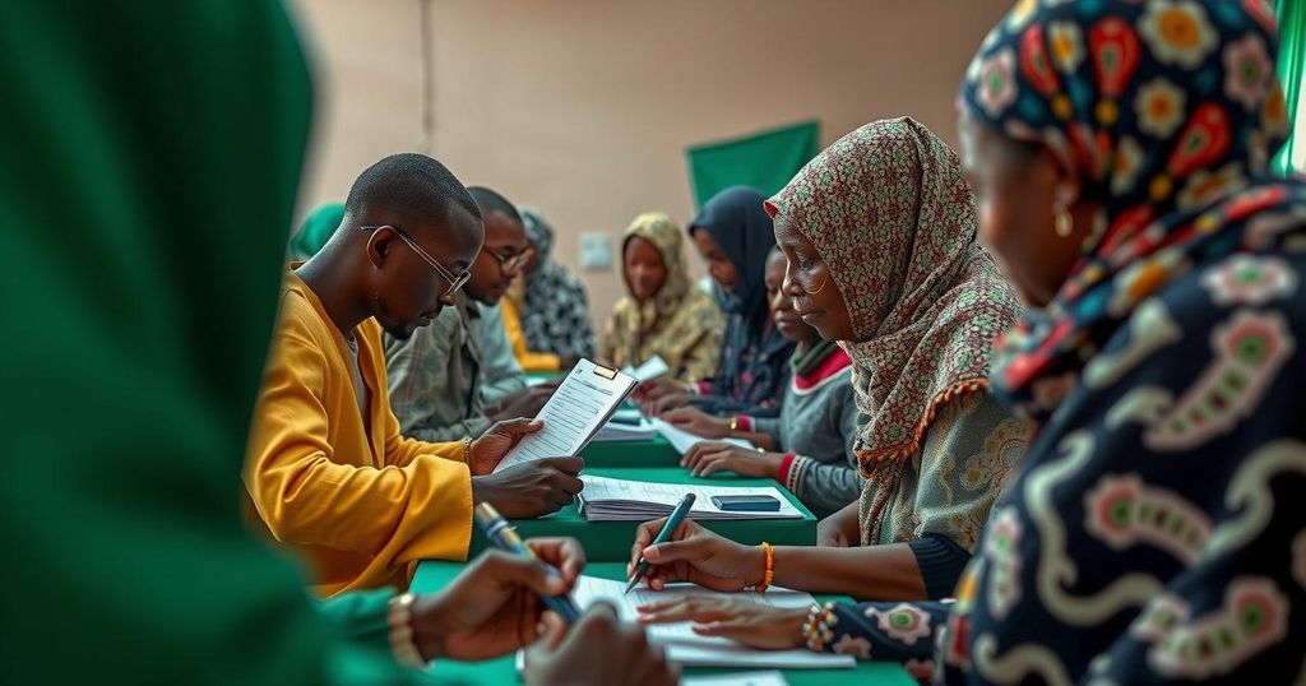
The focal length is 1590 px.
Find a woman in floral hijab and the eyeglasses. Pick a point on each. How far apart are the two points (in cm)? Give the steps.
Woman in floral hijab: at (902, 372), depth ≈ 191.9 cm
Eyeglasses: at (430, 260), depth ≈ 203.9 cm
Difference across the image ≈ 60.3 cm
Depth difference = 203.9 − 191.9 = 12.0 cm
Straight-line distance = √(difference across the image² + depth difference²) = √(60.3² + 12.0²) = 61.5 cm
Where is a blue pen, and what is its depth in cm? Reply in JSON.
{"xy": [522, 548], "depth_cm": 145.0}
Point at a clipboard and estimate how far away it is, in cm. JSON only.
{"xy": [574, 413], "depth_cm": 211.4}
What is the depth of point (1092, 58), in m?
1.257
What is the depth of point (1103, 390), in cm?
121.2
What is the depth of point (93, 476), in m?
0.988
